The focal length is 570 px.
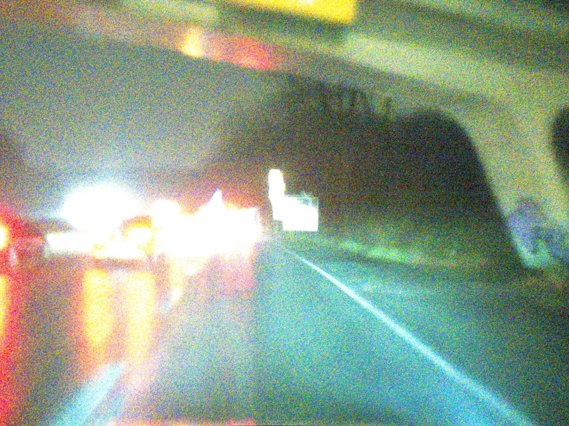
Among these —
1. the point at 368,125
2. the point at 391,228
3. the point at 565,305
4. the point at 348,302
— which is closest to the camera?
the point at 348,302

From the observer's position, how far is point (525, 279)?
1502cm

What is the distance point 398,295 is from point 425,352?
4.63 m

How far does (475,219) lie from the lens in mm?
21752

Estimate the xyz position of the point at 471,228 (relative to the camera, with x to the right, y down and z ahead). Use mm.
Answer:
(6833, 544, 21214)

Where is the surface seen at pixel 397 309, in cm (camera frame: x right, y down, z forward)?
(183, 148, 934)

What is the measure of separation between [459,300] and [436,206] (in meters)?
13.6

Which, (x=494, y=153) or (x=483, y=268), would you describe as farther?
(x=483, y=268)

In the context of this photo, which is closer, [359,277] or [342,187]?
[359,277]

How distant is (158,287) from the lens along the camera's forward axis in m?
11.5

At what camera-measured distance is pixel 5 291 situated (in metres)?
11.1

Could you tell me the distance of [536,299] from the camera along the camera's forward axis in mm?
12338

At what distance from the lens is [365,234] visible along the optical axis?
27606mm

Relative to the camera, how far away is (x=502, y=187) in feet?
61.0

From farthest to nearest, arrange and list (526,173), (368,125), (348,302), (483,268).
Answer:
(368,125), (483,268), (526,173), (348,302)

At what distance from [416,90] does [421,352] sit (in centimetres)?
1111

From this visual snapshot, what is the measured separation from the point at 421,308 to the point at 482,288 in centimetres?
436

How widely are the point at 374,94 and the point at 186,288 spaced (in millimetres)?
8489

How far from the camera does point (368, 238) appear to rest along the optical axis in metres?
27.3

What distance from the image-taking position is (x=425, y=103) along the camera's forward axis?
17.6 meters

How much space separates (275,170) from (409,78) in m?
26.6

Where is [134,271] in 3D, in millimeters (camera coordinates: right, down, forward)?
(-3962, 1471, 15043)

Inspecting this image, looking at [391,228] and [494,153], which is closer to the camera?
[494,153]
